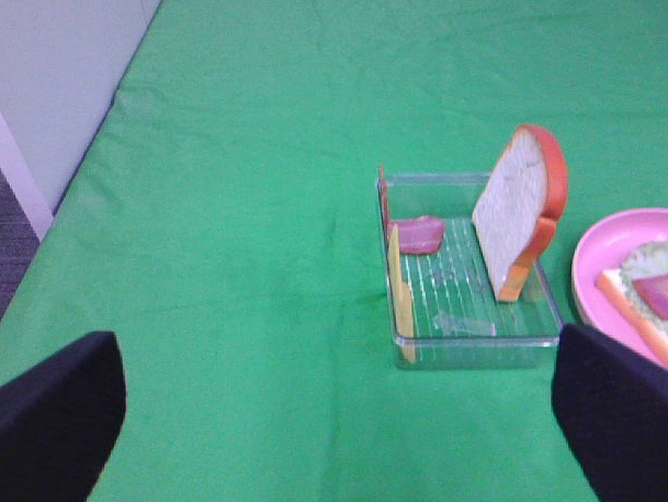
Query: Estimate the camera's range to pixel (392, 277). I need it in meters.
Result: I'd say 0.453 meters.
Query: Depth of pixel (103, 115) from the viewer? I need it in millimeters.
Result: The camera is 672 millimeters from pixel (103, 115).
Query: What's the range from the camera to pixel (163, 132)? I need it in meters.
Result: I'd say 0.656 meters.
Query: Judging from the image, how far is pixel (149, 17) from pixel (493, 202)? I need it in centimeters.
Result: ~62.2 centimeters
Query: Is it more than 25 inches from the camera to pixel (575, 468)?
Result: No.
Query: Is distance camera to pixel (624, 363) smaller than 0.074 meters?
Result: No.
